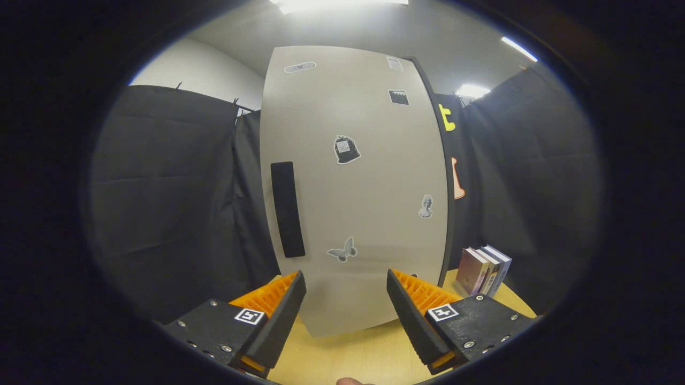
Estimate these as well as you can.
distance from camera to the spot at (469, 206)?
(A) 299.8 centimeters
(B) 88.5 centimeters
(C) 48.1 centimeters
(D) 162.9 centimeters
B

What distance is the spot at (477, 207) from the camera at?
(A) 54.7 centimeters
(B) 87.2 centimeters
B

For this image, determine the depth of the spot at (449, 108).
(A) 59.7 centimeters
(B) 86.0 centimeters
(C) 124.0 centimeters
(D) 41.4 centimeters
B

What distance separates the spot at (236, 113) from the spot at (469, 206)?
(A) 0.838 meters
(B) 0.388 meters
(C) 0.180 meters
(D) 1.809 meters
D

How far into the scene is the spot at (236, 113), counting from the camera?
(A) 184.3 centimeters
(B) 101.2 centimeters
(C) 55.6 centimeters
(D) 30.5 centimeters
B

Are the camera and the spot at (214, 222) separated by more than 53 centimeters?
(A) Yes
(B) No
A

